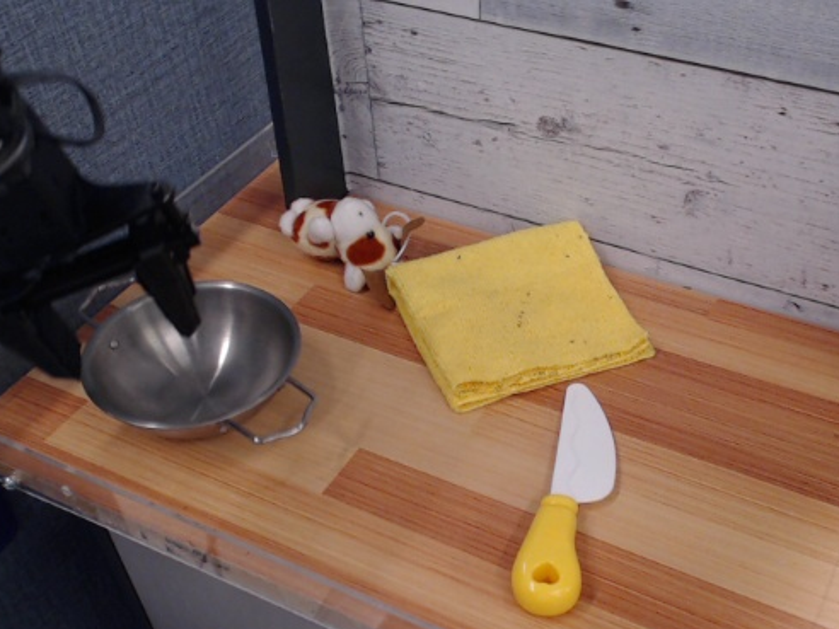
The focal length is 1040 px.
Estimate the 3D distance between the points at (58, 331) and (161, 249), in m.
0.07
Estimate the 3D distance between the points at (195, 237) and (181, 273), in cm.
1.5
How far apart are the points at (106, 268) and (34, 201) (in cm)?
4.6
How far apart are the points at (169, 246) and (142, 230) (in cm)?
1.2
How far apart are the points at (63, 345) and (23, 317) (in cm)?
3.3
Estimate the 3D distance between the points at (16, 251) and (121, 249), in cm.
4.0
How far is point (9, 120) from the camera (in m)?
0.37
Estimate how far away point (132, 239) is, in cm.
41.5
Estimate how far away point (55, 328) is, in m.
0.44
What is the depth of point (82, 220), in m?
0.40
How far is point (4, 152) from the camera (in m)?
0.36
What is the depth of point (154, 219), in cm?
40.8
